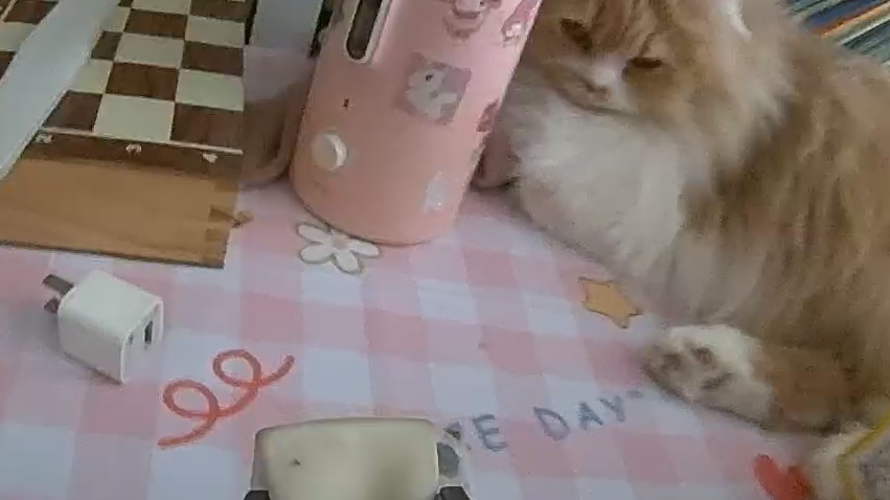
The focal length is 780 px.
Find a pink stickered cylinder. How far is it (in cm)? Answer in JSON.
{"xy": [423, 58], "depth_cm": 28.9}
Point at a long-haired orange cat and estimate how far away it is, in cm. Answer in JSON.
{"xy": [757, 183], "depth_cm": 35.8}
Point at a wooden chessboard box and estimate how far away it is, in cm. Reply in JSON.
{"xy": [88, 120], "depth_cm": 28.3}
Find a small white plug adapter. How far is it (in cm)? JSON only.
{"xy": [106, 326], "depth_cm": 24.5}
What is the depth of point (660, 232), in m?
0.376
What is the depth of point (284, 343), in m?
0.294
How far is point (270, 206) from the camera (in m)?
0.352
